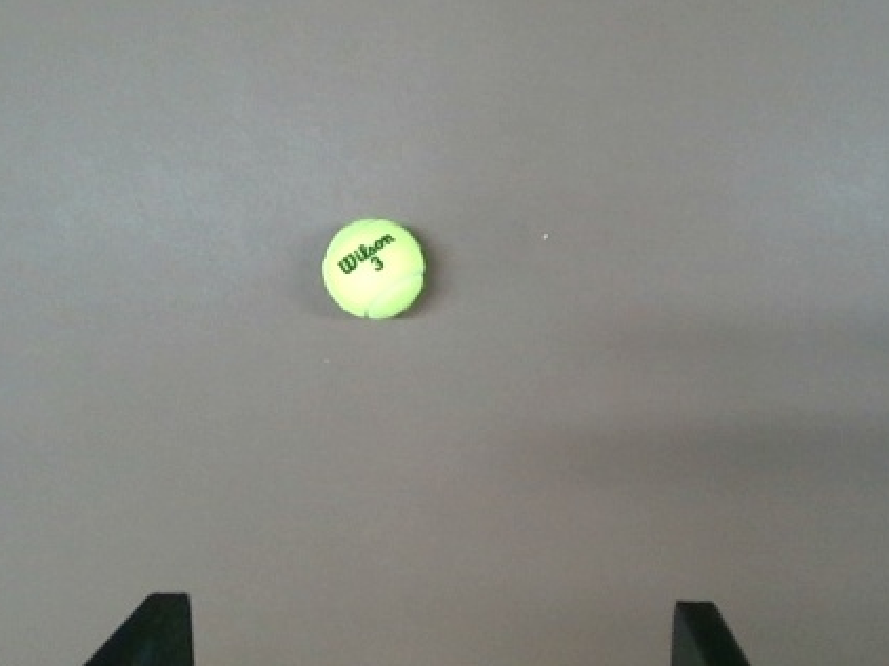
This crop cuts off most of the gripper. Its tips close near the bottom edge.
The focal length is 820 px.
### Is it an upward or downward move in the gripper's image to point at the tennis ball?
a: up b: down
a

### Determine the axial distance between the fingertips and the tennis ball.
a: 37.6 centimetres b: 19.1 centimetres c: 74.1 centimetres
a

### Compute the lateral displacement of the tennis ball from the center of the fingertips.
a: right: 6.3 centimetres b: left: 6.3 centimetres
b

